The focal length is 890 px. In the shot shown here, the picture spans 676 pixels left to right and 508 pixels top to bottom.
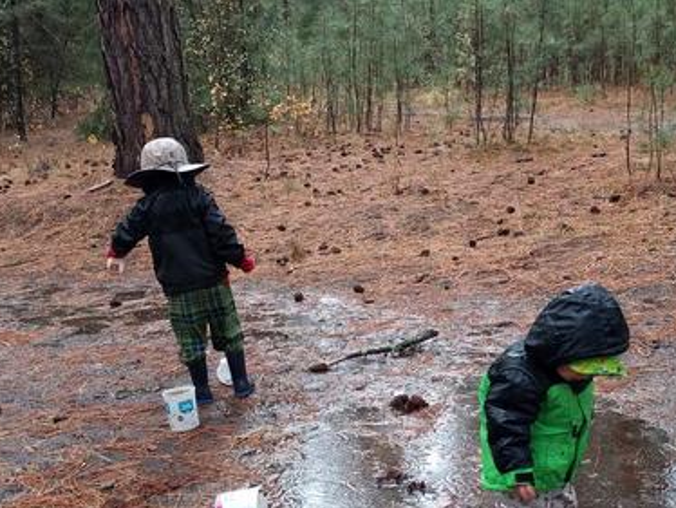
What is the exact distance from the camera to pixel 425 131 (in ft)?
43.7

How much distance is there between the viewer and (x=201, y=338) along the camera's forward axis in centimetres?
472

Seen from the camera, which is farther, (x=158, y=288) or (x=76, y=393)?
(x=158, y=288)

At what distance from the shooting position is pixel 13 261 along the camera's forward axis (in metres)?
9.04

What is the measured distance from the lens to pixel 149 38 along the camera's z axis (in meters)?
9.55

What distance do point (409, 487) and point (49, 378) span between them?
8.93ft

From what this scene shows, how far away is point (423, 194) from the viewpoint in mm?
9283

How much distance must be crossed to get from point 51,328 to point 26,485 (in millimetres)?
2784

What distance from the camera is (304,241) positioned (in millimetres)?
8371

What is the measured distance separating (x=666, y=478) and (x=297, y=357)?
2.56 metres

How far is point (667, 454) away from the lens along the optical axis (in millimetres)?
3544

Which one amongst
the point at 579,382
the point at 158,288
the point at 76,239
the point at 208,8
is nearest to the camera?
the point at 579,382

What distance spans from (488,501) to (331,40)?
11545 mm

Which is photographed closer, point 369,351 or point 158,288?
point 369,351

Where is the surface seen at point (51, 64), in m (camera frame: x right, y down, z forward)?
(-5.23, -3.45, 17.53)

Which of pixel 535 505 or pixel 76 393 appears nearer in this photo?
pixel 535 505

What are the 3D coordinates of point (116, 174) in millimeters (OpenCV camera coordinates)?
(-2454, -864, 10433)

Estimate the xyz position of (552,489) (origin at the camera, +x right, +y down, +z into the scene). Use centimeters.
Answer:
(68, 74, 271)

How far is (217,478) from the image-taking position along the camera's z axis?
381cm

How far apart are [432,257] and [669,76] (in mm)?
3548

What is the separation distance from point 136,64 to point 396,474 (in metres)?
6.93

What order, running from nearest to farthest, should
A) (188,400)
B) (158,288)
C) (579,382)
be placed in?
(579,382), (188,400), (158,288)

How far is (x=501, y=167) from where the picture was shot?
1016cm
